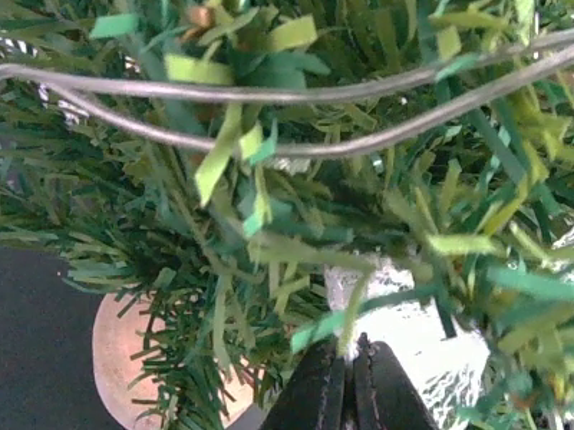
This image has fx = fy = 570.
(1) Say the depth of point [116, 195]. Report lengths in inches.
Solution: 6.8 inches.
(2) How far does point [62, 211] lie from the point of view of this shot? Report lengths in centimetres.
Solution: 17.1 centimetres.
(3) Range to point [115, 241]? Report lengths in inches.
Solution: 6.8 inches.
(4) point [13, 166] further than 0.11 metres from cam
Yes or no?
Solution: Yes.
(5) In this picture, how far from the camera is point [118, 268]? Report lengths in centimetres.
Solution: 17.4 centimetres.
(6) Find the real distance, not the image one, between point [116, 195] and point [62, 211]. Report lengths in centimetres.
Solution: 1.6 centimetres.
